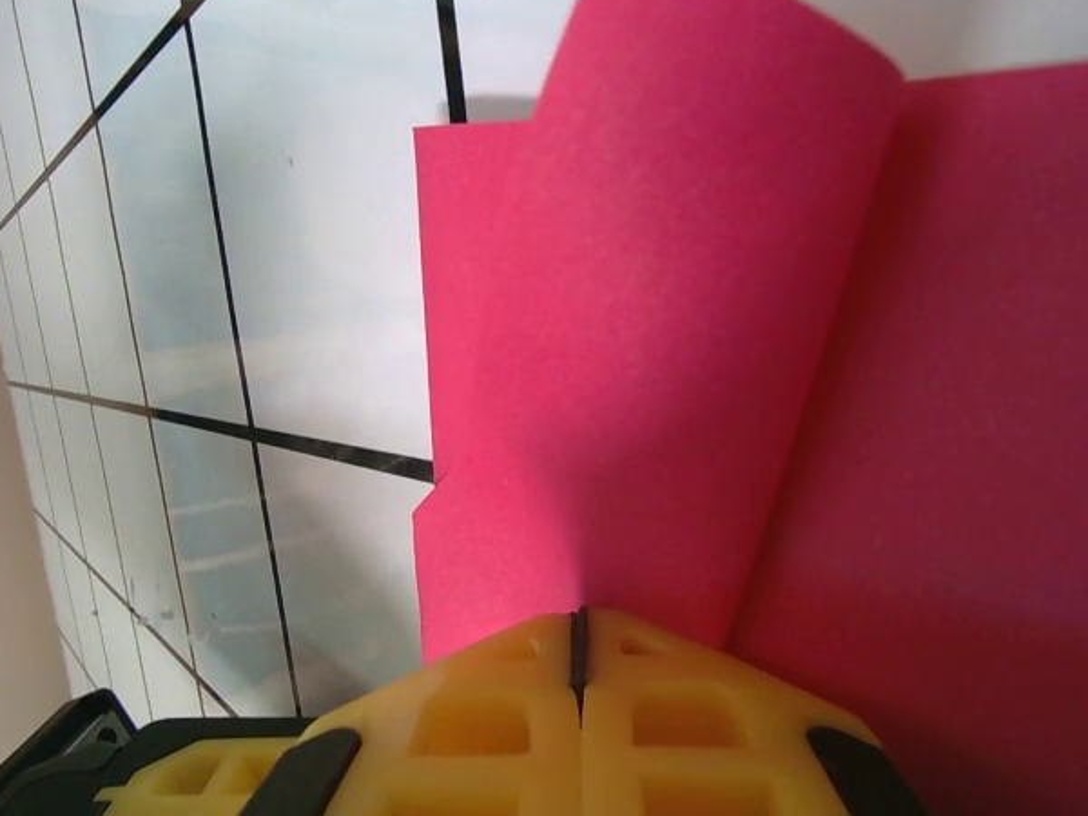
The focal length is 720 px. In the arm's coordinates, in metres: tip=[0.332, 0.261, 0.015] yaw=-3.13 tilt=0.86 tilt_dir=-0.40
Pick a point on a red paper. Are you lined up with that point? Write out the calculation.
Red paper: at (684, 198)
Where the gripper would land, going straight down: (599, 643)
Gap right in the image ≈ 0.020 m
Gap up in the image ≈ 0.056 m
Image right, in the arm's axes = (cos(yaw), sin(yaw)) = (cos(-3.13), sin(-3.13)) = (-1.000, -0.012)
Image up, in the arm's axes = (-sin(yaw), cos(yaw)) = (0.012, -1.000)
Move = gap right × image right + gap up × image up = 0.020 × (-1.000, -0.012) + 0.056 × (0.012, -1.000) = (-0.019, -0.056) m
Goal = tip + move = (0.332, 0.261) + (-0.019, -0.056) = (0.313, 0.205) m
Distance to move = √((-0.019)² + (-0.056)²) = 0.059 m
Lined up (within 0.02 m)? 0.059 ≥ 0.02, so no
